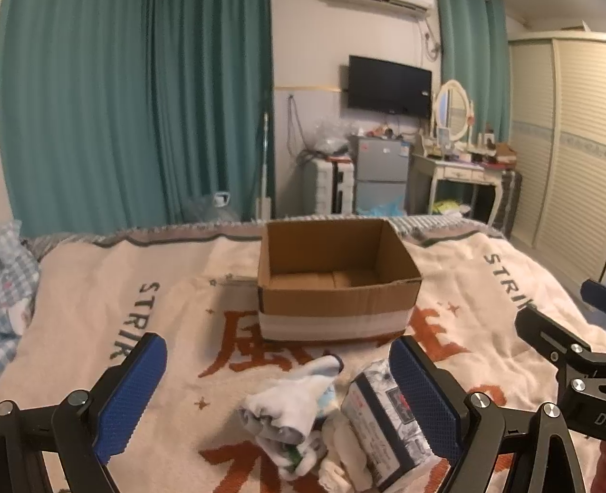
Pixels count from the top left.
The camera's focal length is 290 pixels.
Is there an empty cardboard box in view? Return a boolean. true
